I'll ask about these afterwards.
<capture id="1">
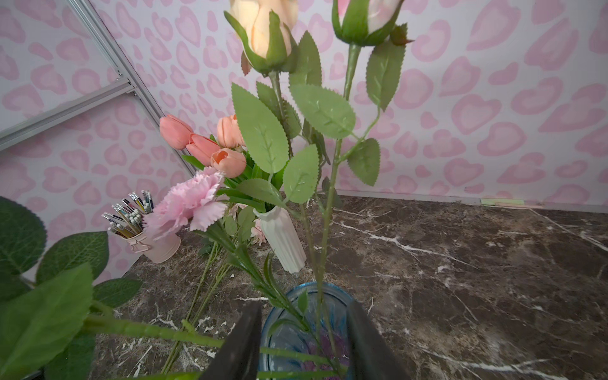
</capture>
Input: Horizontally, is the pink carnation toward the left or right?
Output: left
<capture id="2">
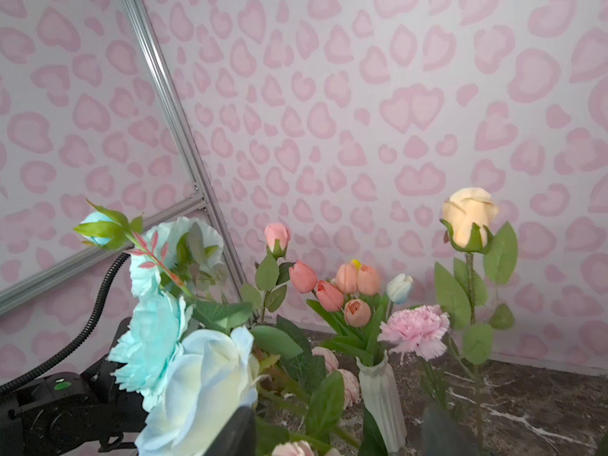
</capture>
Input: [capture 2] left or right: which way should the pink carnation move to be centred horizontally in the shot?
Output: left
